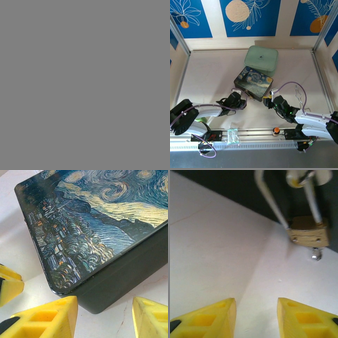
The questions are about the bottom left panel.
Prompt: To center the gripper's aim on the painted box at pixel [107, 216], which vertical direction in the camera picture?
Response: up

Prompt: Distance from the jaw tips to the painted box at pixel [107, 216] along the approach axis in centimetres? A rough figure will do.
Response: 7 cm

